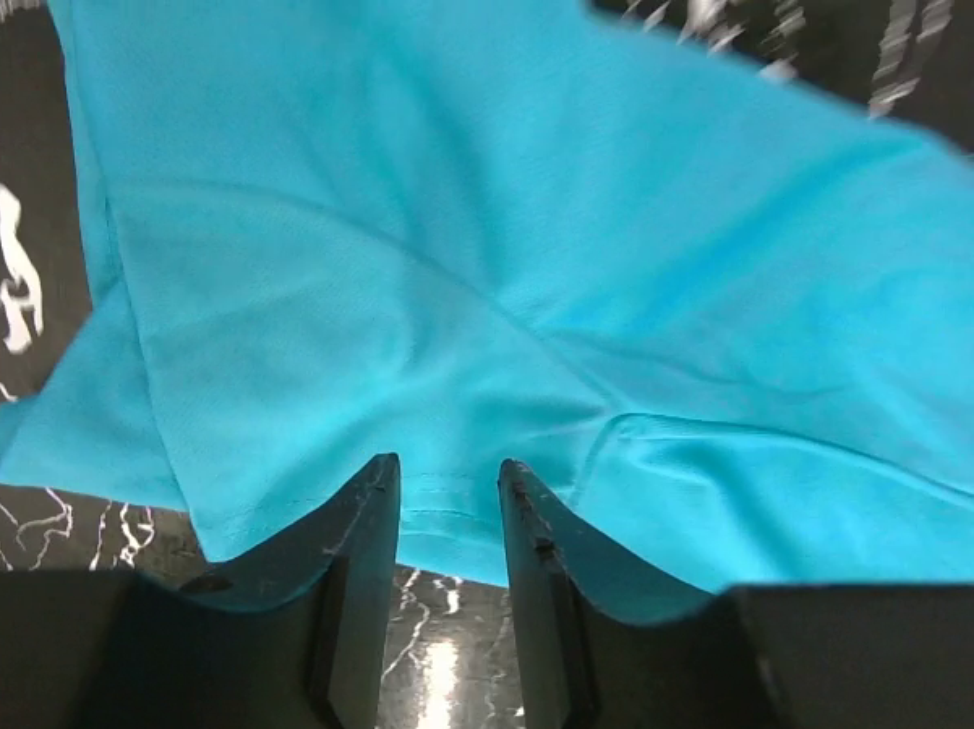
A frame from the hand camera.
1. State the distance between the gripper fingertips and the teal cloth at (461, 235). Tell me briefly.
8.5cm from the fingertips.
